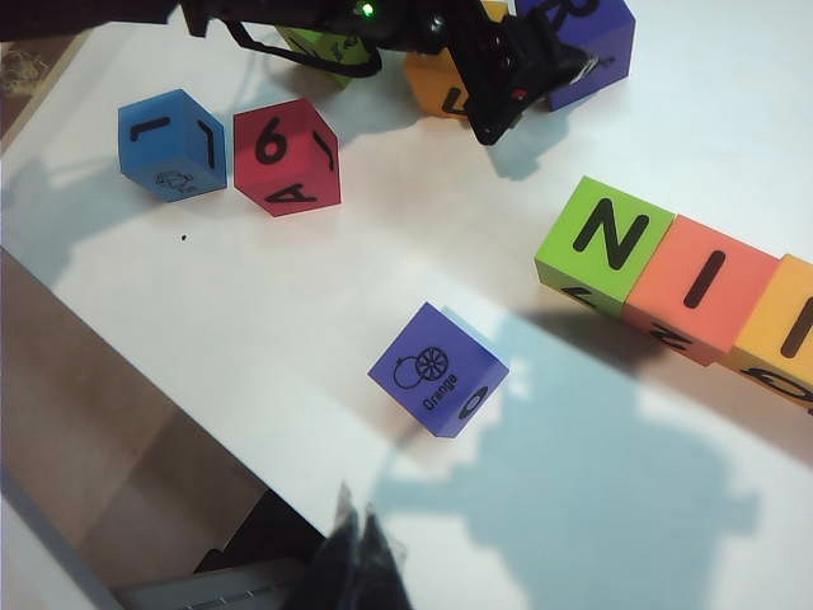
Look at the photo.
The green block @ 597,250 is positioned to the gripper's right.
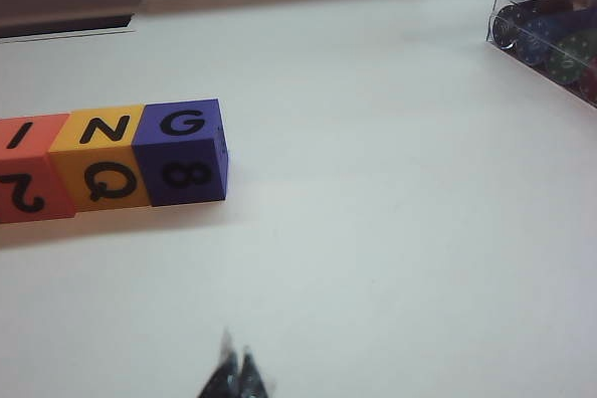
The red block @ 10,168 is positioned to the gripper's left.
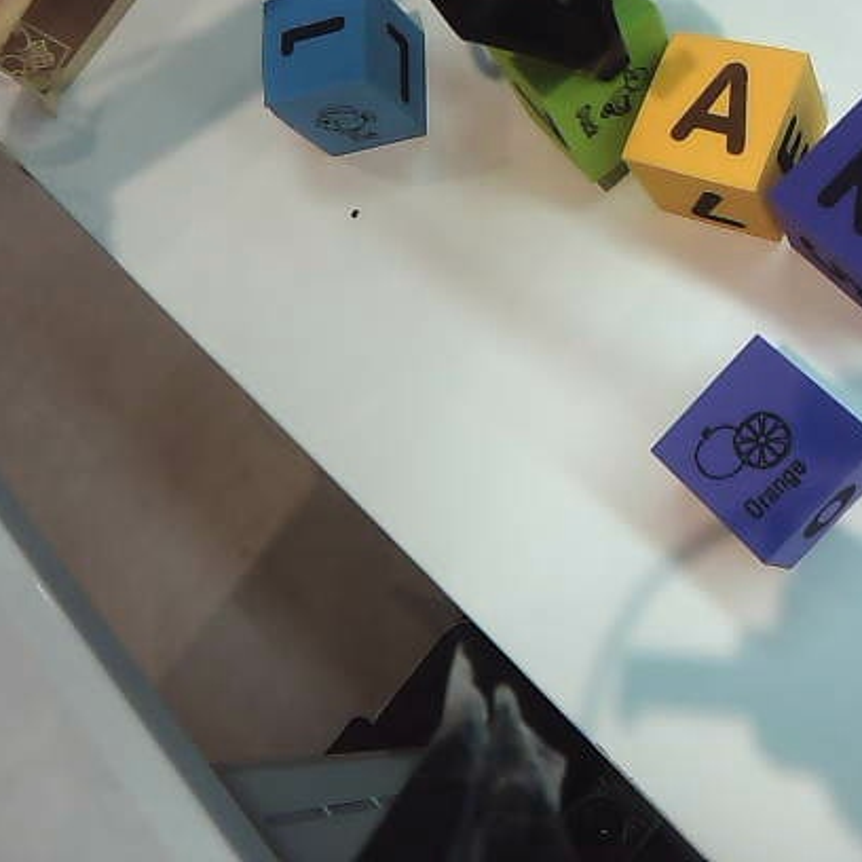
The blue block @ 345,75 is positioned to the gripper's left.
